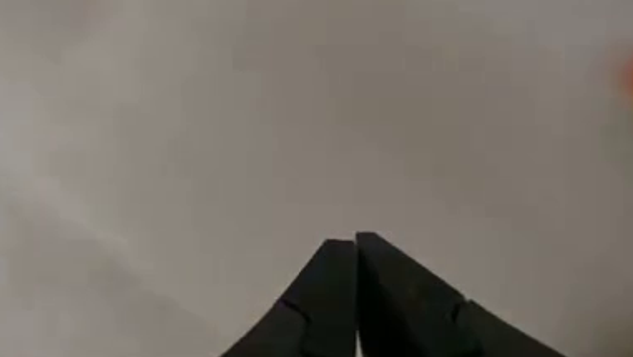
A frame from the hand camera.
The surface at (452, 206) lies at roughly 6.3 inches from the camera.
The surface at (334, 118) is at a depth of 6.0 inches.
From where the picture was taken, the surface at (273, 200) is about 6.4 inches away.
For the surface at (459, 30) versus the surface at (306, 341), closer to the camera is the surface at (306, 341).
